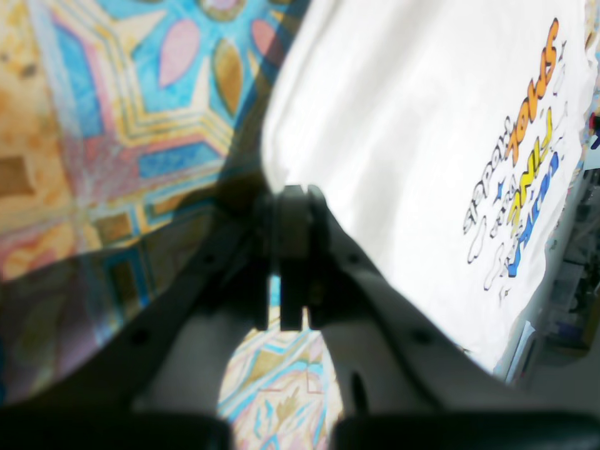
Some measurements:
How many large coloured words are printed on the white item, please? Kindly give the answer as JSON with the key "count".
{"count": 3}
Tell me the distance from the viewpoint to the T-shirt at pixel x=414, y=124.
6.5 in.
what is distance between the T-shirt at pixel x=414, y=124 and the point at x=241, y=125
3.9 in.
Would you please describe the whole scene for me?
A white T-shirt with colourful printed lettering lies on a surface covered in a bright pattern of blue, pink, yellow and orange shapes. A dark gripper reaches in from the bottom, close to the edge of the shirt. Some dark, blurry clutter can be seen at the right edge.
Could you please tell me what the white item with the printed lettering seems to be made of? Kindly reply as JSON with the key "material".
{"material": "fabric"}
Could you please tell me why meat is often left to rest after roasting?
Resting lets the juices settle back through the meat, so less is lost when it is carved.
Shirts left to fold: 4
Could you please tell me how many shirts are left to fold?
4 shirts are left.
